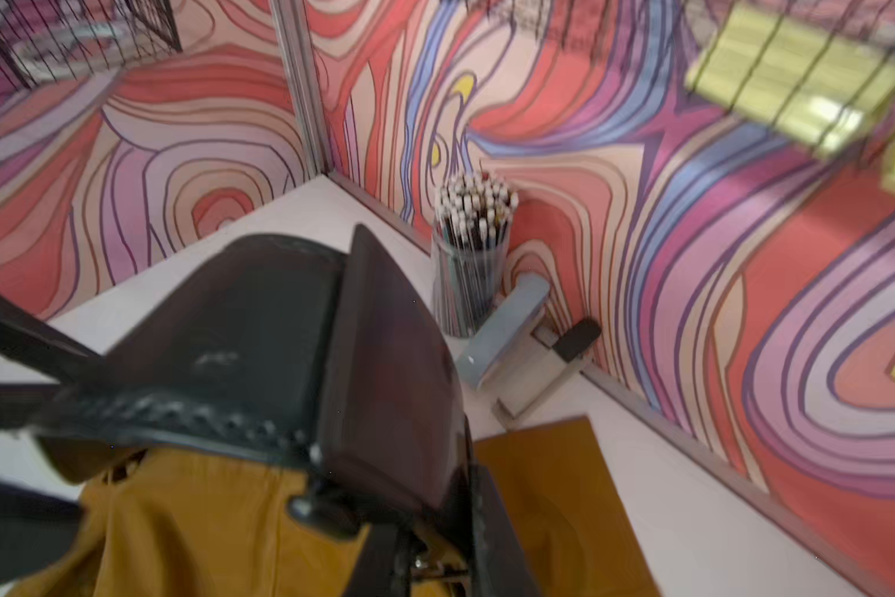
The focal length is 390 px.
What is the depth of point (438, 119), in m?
0.495
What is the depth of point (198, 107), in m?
0.544
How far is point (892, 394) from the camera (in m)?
0.308
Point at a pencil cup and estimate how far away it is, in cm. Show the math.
Location: (466, 270)
Edge pixels: (433, 284), (500, 284)
Span in pixels = 500 - 433 = 67 px
True span: about 7.8 cm
Distance = focal length * true span / span in pixels = 390 * 7.8 / 67 = 45.4 cm
